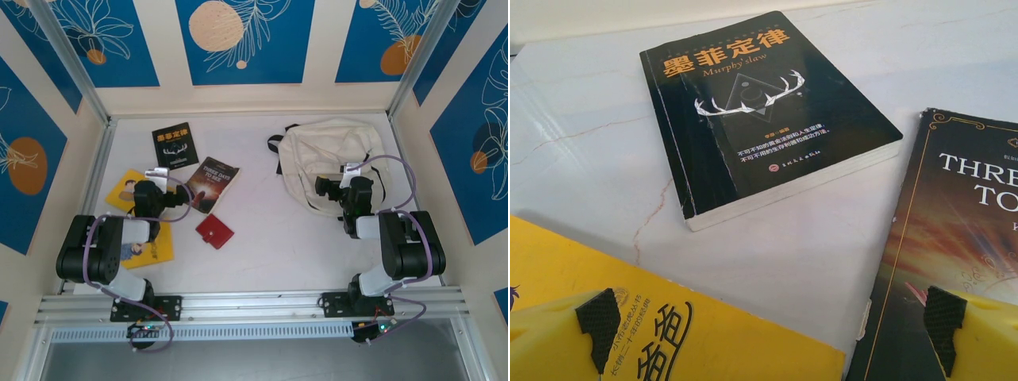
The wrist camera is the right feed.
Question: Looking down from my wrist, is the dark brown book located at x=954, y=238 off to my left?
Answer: no

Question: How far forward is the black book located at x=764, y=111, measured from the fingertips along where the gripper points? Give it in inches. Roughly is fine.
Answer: 6 in

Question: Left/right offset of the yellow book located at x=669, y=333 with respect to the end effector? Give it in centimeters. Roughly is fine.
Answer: 4 cm to the left

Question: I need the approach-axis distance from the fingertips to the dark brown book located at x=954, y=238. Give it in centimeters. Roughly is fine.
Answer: 6 cm

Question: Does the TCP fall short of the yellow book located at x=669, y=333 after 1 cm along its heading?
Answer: yes

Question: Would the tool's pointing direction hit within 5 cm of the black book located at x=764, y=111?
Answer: yes

